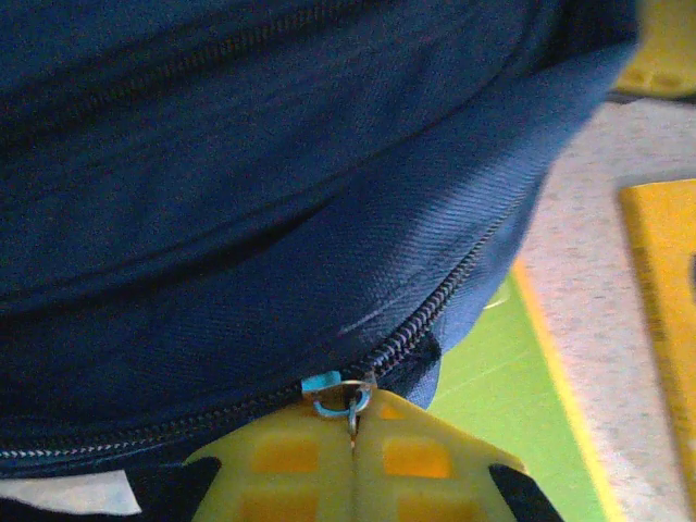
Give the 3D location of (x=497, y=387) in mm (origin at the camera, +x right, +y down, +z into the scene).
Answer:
(82, 69, 230)

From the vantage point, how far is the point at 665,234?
0.267 meters

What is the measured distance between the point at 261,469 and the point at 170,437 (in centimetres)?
4.5

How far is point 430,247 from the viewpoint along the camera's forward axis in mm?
109

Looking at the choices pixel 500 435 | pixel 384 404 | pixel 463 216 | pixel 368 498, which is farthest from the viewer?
pixel 500 435

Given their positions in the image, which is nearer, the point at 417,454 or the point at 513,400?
the point at 417,454

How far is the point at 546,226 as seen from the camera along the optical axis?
0.253m

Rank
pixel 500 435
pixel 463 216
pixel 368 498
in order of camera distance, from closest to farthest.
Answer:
pixel 368 498, pixel 463 216, pixel 500 435

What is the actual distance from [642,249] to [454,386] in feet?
0.509

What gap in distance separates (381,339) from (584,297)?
0.205 meters

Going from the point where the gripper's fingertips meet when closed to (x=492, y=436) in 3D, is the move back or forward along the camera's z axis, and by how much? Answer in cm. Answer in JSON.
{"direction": "forward", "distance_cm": 13.2}

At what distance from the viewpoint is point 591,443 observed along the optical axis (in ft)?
0.788

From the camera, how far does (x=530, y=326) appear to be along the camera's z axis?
0.239 m

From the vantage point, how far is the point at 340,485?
2.38 inches

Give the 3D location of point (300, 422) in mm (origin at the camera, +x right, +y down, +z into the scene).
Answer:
(-8, 29, 75)

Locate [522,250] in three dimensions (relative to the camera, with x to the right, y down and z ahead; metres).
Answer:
(0.102, -0.006, 0.247)

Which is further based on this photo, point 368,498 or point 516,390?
point 516,390

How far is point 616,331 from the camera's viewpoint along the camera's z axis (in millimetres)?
258

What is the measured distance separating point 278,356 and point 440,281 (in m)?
0.047

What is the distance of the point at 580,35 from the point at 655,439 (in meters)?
0.234

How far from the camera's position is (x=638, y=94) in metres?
0.167

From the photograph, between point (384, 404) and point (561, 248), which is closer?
point (384, 404)

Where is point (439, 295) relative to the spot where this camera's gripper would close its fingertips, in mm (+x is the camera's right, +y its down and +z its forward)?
(23, -25, 19)

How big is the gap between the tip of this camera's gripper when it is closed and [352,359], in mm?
12

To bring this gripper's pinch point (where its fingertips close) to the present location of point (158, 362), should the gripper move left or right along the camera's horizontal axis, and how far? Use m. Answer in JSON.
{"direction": "left", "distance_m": 0.051}

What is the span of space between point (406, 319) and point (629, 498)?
236 mm

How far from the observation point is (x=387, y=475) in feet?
0.203
